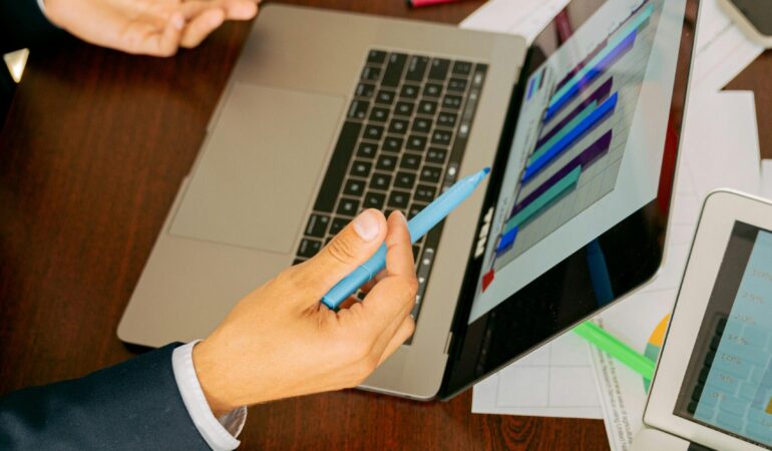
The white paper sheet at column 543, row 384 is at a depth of 106.9 cm.
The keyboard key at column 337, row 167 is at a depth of 120.7 cm.
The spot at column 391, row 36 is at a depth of 129.4 cm.
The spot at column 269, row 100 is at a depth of 126.9 cm.
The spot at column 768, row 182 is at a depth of 113.6 cm.
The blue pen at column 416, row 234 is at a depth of 98.7 cm.
